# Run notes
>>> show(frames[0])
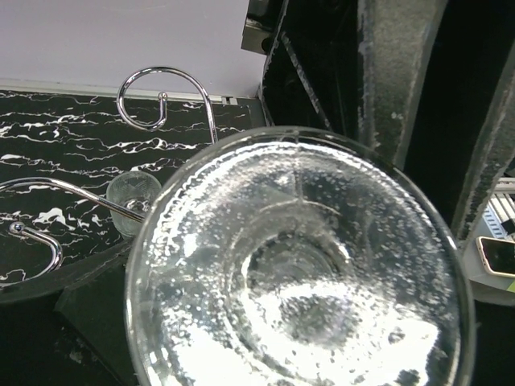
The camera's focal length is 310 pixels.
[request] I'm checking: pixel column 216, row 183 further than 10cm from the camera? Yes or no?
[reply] no
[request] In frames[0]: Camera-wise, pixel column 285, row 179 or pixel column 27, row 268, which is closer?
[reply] pixel column 285, row 179
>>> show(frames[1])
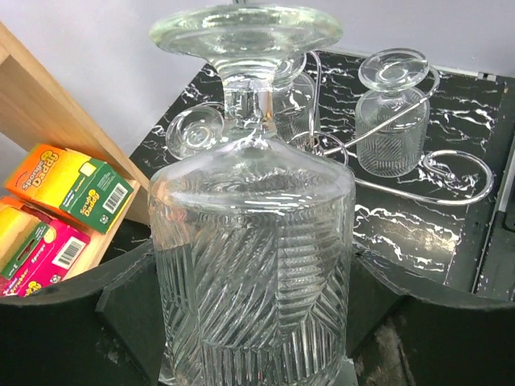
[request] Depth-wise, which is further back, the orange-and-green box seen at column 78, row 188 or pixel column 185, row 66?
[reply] pixel column 185, row 66
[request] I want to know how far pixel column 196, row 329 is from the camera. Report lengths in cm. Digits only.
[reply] 9
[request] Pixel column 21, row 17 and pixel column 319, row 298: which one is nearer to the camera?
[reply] pixel column 319, row 298
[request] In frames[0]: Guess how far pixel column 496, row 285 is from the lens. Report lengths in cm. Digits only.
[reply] 61
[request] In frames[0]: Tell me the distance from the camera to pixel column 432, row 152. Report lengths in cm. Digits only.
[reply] 8
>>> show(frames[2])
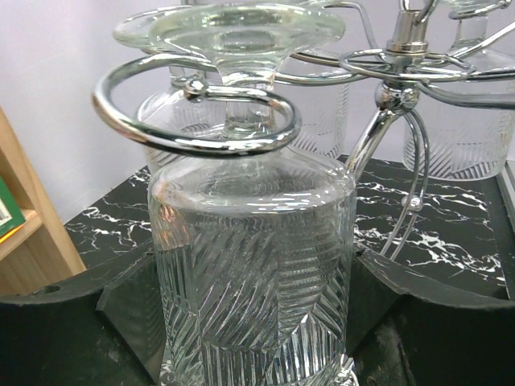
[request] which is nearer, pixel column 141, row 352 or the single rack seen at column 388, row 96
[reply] pixel column 141, row 352
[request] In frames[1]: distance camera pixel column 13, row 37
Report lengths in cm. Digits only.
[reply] 26
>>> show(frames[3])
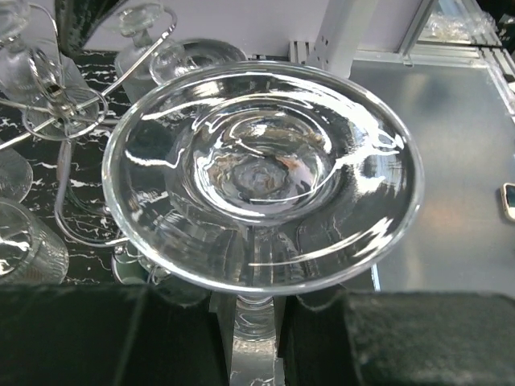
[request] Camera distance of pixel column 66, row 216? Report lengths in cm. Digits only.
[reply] 53
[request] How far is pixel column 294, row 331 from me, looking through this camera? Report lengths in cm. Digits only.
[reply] 7
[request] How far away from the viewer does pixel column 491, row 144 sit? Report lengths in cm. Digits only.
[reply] 66
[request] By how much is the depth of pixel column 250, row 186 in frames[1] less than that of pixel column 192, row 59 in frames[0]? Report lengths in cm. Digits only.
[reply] 58
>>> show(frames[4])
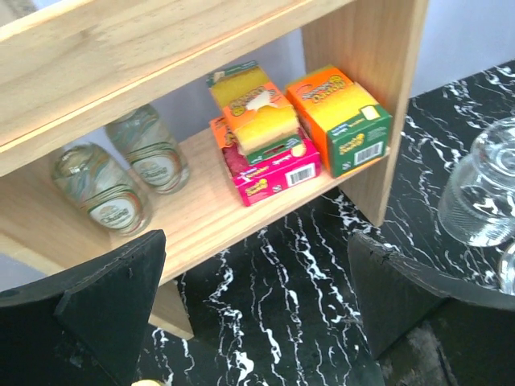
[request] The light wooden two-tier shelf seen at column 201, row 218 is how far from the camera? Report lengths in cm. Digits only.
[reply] 40
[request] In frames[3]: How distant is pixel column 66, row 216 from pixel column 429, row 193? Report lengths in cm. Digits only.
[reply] 66
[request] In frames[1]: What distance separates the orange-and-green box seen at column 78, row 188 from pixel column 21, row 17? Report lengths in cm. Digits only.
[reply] 33
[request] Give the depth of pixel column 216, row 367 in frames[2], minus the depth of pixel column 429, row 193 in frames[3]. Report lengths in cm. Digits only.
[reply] -50
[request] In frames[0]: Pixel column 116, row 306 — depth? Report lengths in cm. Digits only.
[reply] 10
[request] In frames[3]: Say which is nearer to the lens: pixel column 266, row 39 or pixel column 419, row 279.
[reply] pixel column 419, row 279
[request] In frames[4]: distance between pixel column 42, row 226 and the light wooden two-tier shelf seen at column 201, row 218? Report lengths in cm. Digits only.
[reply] 17
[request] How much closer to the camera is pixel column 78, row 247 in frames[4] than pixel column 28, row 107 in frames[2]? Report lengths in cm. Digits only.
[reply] 16
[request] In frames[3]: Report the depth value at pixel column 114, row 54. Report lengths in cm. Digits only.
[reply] 76
